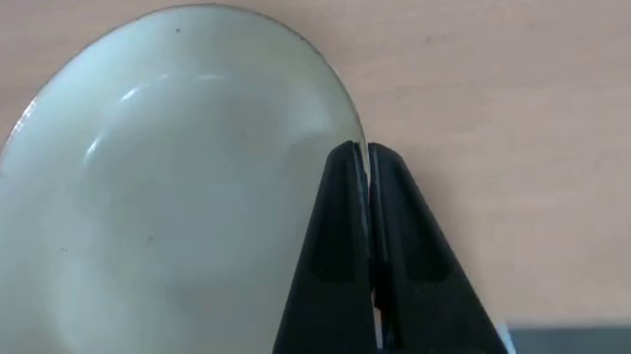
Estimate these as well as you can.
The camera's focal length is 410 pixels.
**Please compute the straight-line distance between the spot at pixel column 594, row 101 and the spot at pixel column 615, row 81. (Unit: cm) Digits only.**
1.2

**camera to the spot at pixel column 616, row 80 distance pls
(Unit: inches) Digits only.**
6.6

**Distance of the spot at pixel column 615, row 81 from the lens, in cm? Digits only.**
16.9

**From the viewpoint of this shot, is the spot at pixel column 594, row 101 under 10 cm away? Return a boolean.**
False

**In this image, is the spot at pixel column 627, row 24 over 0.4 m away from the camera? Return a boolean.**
False

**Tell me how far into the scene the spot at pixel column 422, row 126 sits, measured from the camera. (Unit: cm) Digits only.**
18.4

